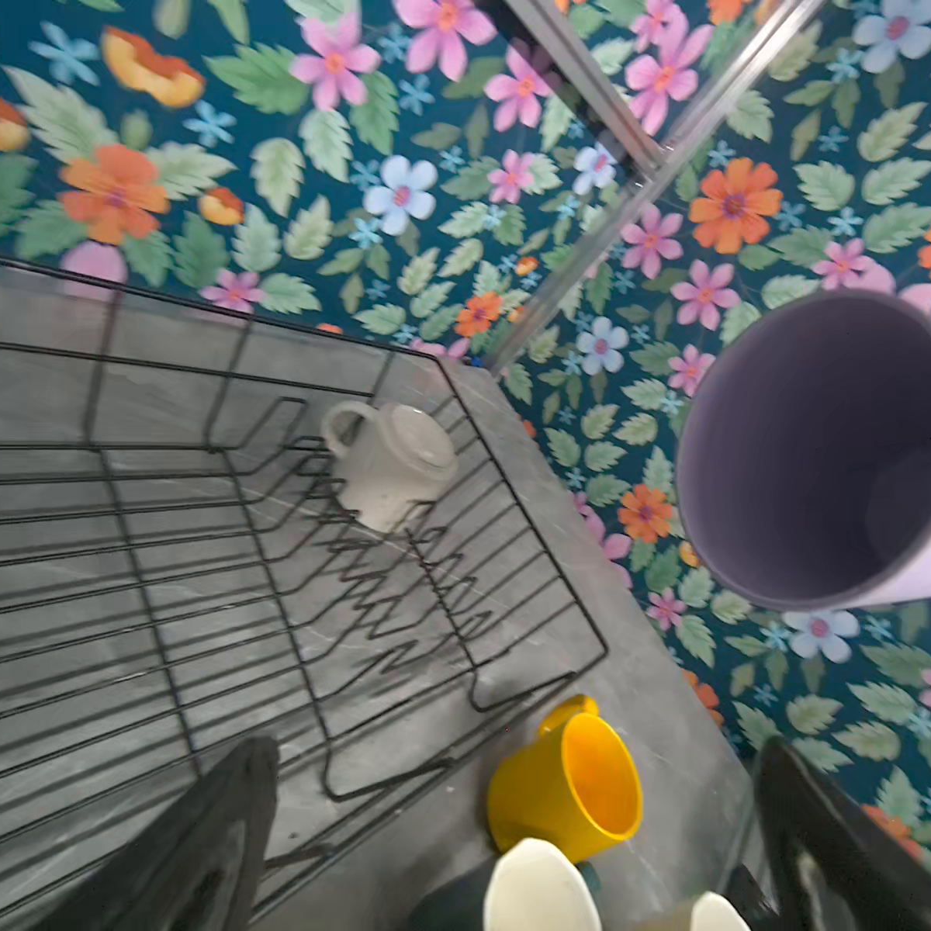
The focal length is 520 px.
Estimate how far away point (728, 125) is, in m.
0.74
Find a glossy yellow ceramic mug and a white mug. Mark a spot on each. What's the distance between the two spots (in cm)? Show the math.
Glossy yellow ceramic mug: pixel (566, 787), depth ~ 35.3 cm
White mug: pixel (396, 467), depth ~ 43.1 cm
Gap in the image plane ~ 24.4 cm
Depth gap = 43.1 - 35.3 = 7.8 cm
Straight-line distance = sqrt(gap in the image plane**2 + depth gap**2) = sqrt(24.4**2 + 7.8**2) = 25.6 cm
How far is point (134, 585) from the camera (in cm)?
32.9
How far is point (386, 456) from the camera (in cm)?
42.9
